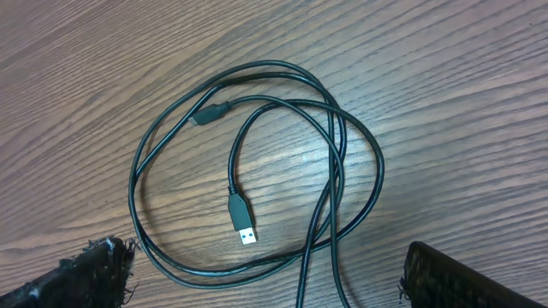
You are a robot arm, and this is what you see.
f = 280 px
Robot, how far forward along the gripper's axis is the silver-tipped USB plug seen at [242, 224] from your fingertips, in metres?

0.102 m

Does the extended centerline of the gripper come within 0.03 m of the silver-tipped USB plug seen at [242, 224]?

No

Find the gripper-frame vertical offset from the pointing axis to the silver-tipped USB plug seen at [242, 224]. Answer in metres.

Down 0.070 m

